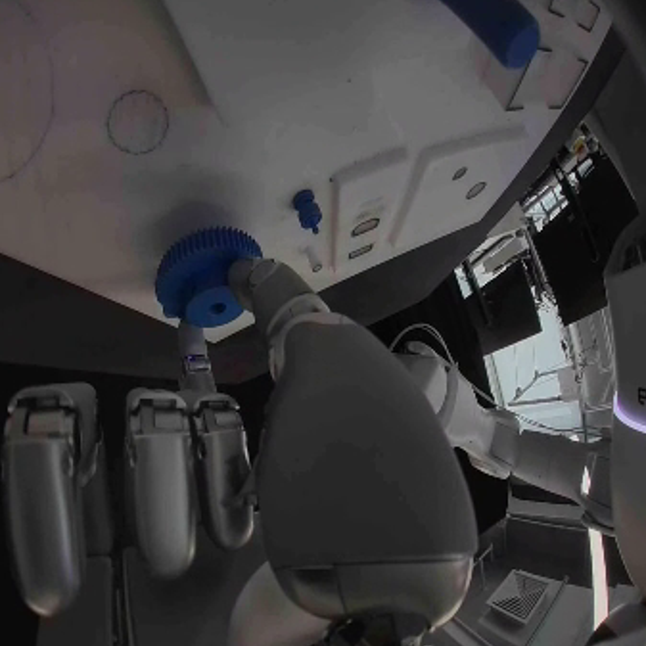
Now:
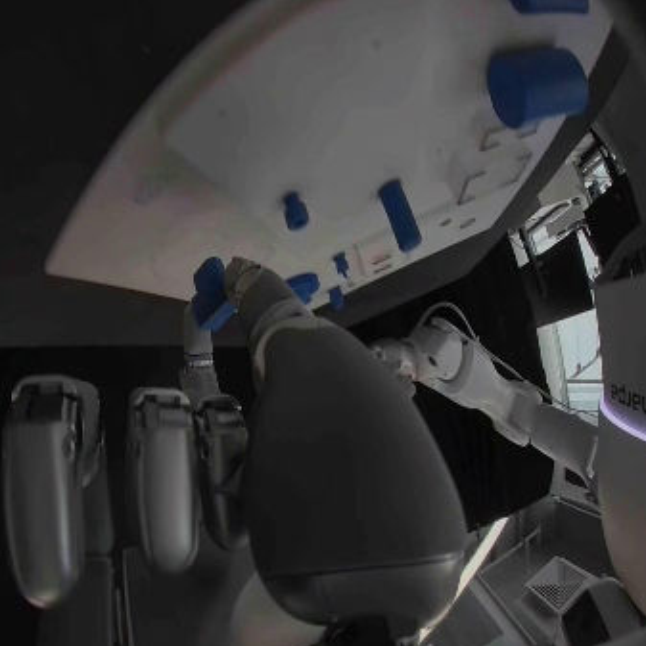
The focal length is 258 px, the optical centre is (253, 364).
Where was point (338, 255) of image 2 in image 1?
[303, 195]
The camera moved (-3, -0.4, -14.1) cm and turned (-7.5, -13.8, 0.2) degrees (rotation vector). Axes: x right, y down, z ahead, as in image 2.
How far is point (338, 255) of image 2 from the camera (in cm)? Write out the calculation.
Same point in image 1: (303, 195)
Lens distortion: too large to triangulate
Depth ~ 25.6 cm
